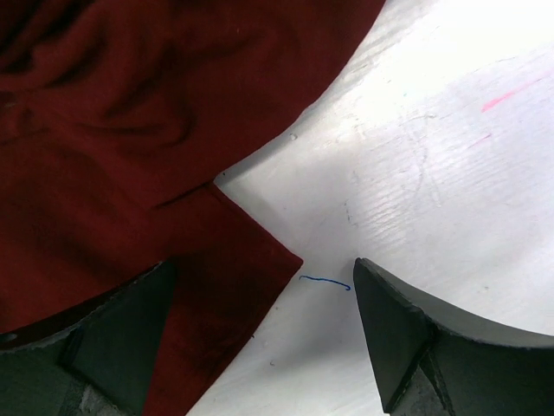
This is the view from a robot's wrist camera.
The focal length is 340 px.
[request] Which is at a greater distance from the camera, the spot at (273, 314) or the spot at (330, 68)?
[reply] The spot at (273, 314) lies farther out.
[request] What's the distance from my viewpoint to the spot at (230, 388)?
[reply] Depth: 6.4 in.
[request] Is it the case that the spot at (164, 224) is closer to the camera than the spot at (87, 338)?
[reply] no
[request] Distance of the spot at (145, 93) from the lens?
[reply] 4.6 in.
[request] How far is the spot at (230, 388) away from the spot at (145, 93)?
[reply] Somewhere around 5.4 in.
[request] From where this photo was taken, how far away is the spot at (199, 86)?
[reply] Its depth is about 4.8 in.
